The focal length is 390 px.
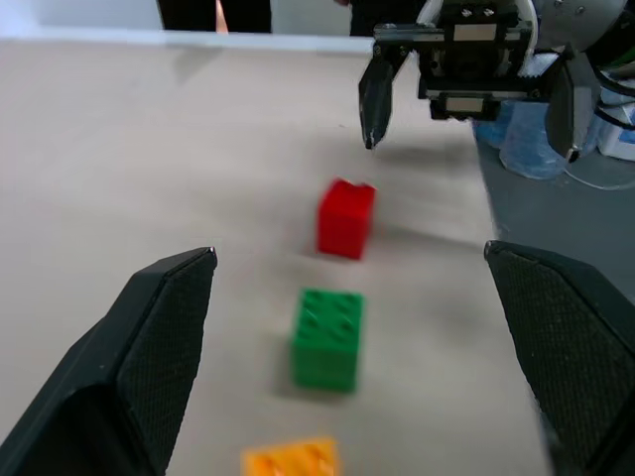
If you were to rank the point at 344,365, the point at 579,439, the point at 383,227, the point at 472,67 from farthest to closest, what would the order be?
the point at 383,227, the point at 472,67, the point at 344,365, the point at 579,439

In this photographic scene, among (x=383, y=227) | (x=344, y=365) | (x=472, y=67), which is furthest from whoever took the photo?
(x=383, y=227)

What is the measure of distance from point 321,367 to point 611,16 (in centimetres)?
29.4

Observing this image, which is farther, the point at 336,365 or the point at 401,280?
the point at 401,280

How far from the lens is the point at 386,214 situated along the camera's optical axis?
28.1cm

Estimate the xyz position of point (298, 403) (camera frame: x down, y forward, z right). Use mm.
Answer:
(74, 173, -9)

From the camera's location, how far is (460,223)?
0.274 meters

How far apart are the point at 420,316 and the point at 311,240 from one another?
0.088 m

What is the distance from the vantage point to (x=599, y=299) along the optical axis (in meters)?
0.067

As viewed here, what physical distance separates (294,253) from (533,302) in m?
0.178

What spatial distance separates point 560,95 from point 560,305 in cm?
14.0

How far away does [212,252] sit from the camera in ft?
0.331

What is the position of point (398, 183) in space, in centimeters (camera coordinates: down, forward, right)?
(-4.3, 31.2, 6.3)

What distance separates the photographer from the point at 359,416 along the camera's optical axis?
0.168 meters

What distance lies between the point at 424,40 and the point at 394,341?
159 mm

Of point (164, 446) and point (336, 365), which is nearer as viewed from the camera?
point (164, 446)

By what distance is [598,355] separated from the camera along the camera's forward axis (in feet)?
0.206

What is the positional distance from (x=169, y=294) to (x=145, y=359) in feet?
0.045

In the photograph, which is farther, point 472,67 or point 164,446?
point 472,67

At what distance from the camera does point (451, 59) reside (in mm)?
212

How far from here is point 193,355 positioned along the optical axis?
83 millimetres

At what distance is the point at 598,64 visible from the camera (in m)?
0.289

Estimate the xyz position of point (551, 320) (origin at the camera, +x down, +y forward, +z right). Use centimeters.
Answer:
(1.6, 7.5, 4.5)
